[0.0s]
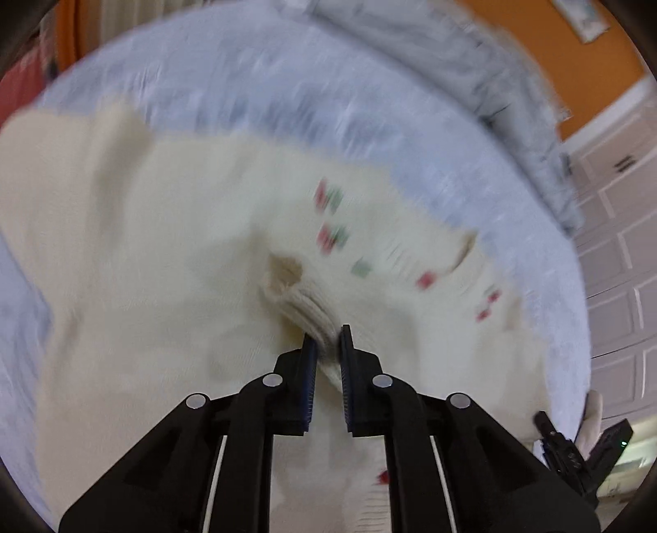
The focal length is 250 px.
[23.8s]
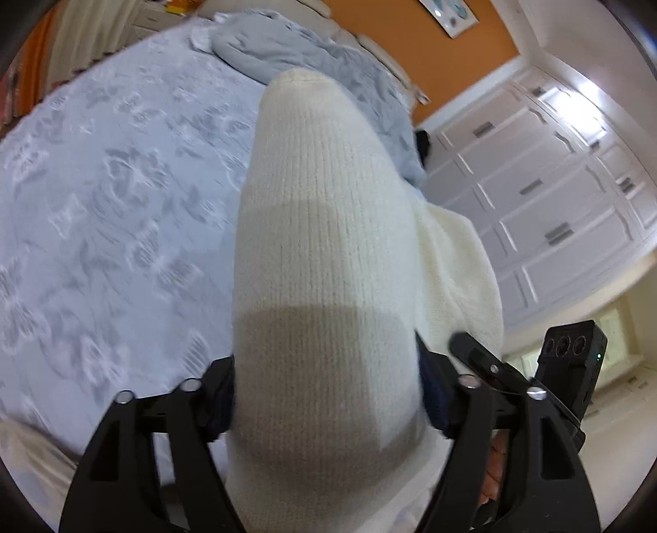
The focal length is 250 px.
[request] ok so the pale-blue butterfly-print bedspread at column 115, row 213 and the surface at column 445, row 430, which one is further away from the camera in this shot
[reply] the pale-blue butterfly-print bedspread at column 115, row 213
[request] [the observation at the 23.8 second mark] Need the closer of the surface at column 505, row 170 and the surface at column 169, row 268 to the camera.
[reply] the surface at column 169, row 268
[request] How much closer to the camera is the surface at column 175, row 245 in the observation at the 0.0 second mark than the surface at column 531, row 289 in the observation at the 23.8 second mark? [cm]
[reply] 120.3 centimetres
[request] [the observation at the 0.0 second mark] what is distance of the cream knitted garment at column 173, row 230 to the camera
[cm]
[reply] approx. 15.5 centimetres
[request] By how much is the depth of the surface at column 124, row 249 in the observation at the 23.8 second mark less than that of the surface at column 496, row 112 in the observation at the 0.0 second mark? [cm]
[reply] 26.9 centimetres
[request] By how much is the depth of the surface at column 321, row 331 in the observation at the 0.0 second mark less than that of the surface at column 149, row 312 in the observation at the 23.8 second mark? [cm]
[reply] 14.3 centimetres
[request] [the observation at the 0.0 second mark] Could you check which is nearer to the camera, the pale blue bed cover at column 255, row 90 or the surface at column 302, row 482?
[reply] the surface at column 302, row 482
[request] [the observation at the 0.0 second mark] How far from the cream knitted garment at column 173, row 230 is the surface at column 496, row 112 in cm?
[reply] approx. 87.0 centimetres
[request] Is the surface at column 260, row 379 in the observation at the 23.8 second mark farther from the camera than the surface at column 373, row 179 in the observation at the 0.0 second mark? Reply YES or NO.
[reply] NO
